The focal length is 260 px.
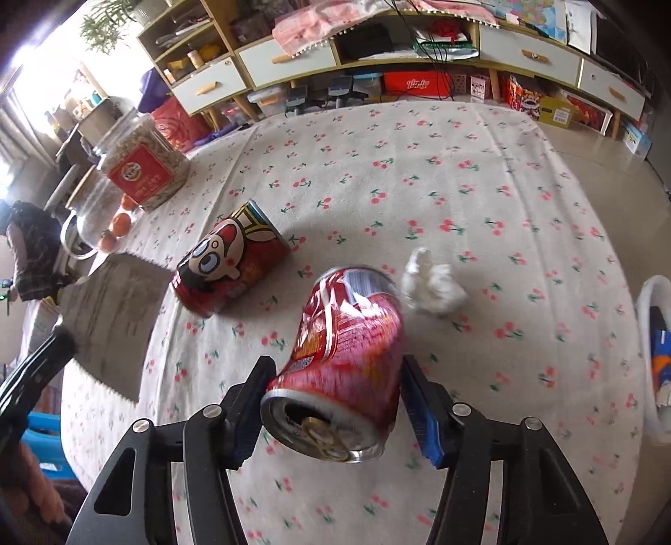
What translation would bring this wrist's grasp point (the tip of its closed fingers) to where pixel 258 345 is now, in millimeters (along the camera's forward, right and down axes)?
(47, -57, -1)

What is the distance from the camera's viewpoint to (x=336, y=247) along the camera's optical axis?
192 millimetres

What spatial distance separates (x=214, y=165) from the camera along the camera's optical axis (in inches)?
11.50

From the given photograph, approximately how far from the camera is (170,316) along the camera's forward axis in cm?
20.4

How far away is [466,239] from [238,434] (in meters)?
0.18

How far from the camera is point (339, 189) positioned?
0.708 ft

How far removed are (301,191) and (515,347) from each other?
0.708ft

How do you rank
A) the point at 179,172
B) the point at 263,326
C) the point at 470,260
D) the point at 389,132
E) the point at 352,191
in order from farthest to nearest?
the point at 179,172 → the point at 389,132 → the point at 352,191 → the point at 263,326 → the point at 470,260

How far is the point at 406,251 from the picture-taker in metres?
0.18

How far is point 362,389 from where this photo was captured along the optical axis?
0.279 ft

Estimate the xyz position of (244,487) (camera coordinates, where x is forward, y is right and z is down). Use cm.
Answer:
(13.4, -6.4, 13.3)

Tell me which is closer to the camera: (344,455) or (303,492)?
(344,455)

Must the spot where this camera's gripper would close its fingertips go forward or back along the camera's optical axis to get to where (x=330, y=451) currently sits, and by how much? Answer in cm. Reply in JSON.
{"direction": "back", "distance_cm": 4.0}

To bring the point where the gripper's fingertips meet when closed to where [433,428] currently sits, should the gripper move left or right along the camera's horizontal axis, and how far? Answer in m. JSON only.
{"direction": "right", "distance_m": 0.029}

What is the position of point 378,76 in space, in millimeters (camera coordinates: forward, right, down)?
(758, 166, -887)

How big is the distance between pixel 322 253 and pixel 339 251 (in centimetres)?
1.3

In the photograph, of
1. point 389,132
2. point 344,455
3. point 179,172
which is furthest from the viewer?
point 179,172

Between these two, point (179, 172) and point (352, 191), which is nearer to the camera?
point (352, 191)

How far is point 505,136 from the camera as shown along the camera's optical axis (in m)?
0.20

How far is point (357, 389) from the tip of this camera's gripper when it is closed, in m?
0.05

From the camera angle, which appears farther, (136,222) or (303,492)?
(136,222)

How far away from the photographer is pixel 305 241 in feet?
0.66

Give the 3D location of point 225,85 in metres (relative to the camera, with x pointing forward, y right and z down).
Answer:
(0.772, -0.490, -0.916)

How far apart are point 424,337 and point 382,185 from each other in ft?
0.44

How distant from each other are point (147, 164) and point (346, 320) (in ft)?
1.13

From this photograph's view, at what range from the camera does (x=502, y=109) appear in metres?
0.22

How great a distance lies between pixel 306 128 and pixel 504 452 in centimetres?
35.1
